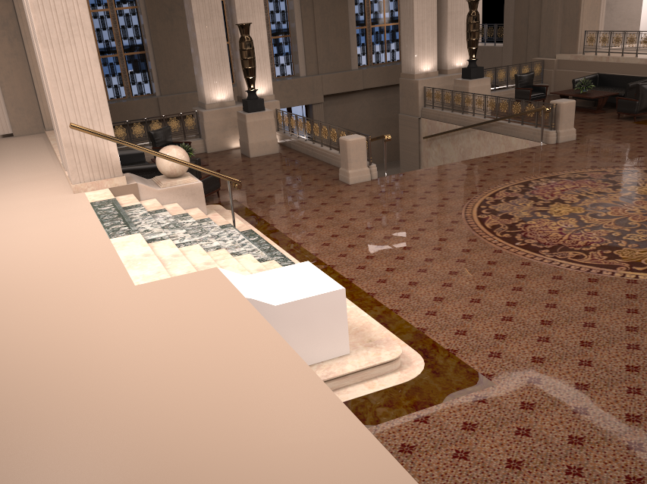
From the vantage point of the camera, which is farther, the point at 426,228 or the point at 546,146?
the point at 546,146

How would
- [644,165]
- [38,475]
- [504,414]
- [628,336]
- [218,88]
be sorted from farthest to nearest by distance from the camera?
[218,88], [644,165], [628,336], [504,414], [38,475]

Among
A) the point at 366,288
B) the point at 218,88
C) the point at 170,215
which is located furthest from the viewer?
the point at 218,88

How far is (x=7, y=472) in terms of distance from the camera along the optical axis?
348 cm

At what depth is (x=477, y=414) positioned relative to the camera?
531 cm

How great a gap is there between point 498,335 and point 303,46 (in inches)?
760

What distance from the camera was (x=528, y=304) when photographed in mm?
7146

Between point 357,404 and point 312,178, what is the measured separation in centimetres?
805

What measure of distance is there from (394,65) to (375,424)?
71.1 ft

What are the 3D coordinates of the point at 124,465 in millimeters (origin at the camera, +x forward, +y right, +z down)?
(3467, -1068, 1198)

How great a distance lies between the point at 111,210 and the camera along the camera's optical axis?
8.41m

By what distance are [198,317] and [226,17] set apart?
19.9 m

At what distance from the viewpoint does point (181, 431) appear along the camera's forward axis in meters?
3.73

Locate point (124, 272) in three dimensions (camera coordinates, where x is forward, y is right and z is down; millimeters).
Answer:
(6275, -1874, 287)

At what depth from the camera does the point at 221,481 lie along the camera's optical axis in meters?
3.28

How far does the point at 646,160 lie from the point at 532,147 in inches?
92.2

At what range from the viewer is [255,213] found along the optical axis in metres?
11.2

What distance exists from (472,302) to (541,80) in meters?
15.0

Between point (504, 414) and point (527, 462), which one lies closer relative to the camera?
point (527, 462)

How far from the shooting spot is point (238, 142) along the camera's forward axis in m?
16.6

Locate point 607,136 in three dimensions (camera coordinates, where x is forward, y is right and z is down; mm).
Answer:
(14469, 5972, -2188)

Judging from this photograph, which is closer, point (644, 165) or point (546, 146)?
point (644, 165)

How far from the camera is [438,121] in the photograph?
58.5 ft
